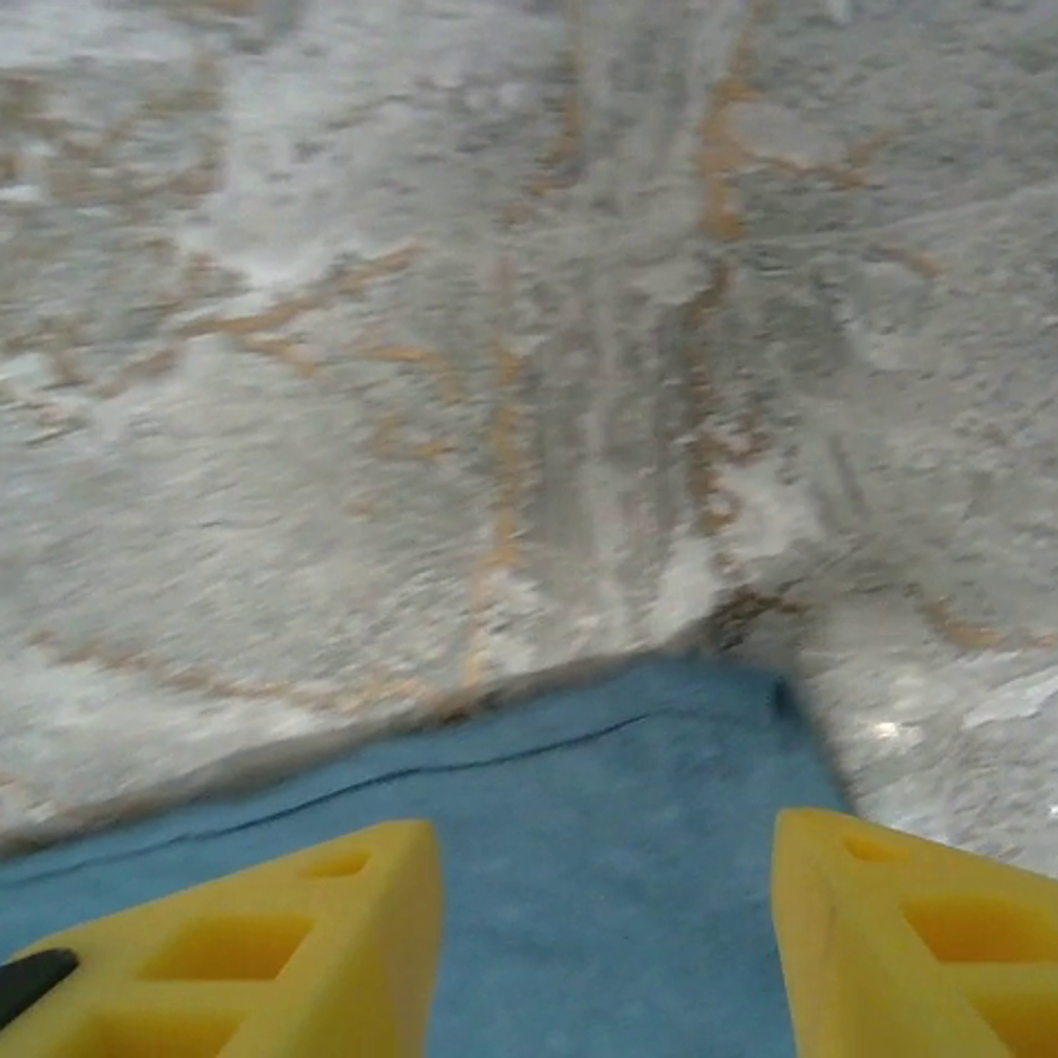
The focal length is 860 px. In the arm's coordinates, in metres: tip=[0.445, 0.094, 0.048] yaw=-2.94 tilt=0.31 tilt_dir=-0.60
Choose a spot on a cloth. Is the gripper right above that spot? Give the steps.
Cloth: at (600, 814)
Going straight down, the gripper lands at: (649, 736)
Gap right in the picture ≈ -0.008 m
Gap up in the picture ≈ -0.014 m
Picture right, in the arm's axes = (cos(yaw), sin(yaw)) = (cos(-2.94), sin(-2.94)) = (-0.980, -0.200)
Picture up, in the arm's axes = (-sin(yaw), cos(yaw)) = (0.200, -0.980)
Move = gap right × picture right + gap up × picture up = -0.008 × (-0.980, -0.200) + (-0.014) × (0.200, -0.980) = (0.005, 0.015) m
Target = tip + move = (0.445, 0.094) + (0.005, 0.015) = (0.450, 0.109) m
Distance to move = √(0.005² + 0.015²) = 0.016 m
Lined up (within 0.02 m)? 0.016 < 0.02, so yes
